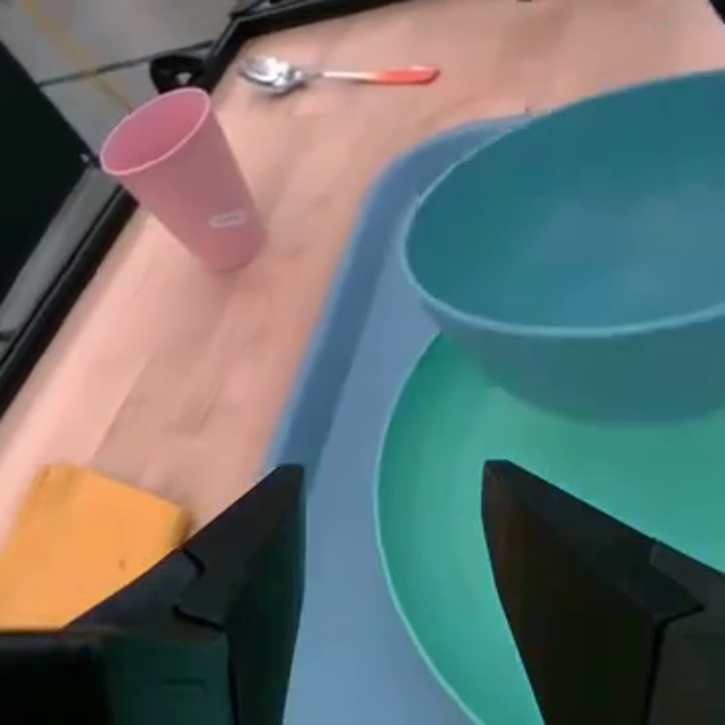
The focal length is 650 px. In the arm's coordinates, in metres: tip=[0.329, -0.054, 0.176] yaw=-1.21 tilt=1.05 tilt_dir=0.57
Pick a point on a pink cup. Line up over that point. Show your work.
Pink cup: pixel (190, 204)
Spot straight below the gripper: (519, 700)
Error right in the image ≈ -0.154 m
Error up in the image ≈ 0.297 m
Image right, in the arm's axes = (cos(yaw), sin(yaw)) = (cos(-1.21), sin(-1.21)) = (0.353, -0.936)
Image up, in the arm's axes = (-sin(yaw), cos(yaw)) = (0.936, 0.353)
Move = error right × image right + error up × image up = -0.154 × (0.353, -0.936) + 0.297 × (0.936, 0.353) = (0.224, 0.249) m
Goal = tip + move = (0.329, -0.054) + (0.224, 0.249) = (0.553, 0.195) m
Distance to move = √(0.224² + 0.249²) = 0.335 m
Lined up before the move (within 0.02 m)? 0.335 ≥ 0.02, so no
